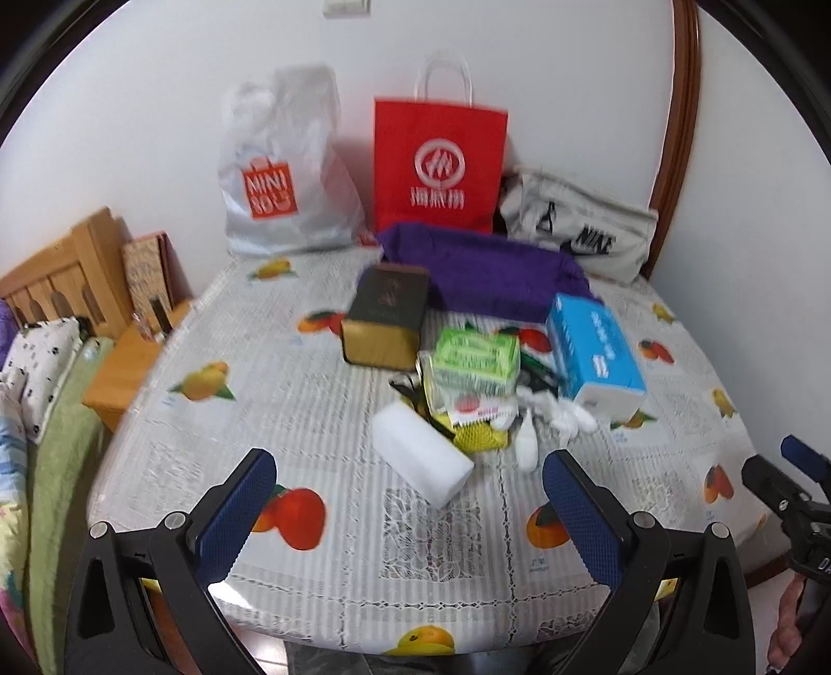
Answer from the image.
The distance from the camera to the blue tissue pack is 29.0 centimeters.
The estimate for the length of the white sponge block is 8.2 centimeters.
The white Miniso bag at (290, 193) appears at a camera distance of 41.2 centimeters.
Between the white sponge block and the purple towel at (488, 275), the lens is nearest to the white sponge block.
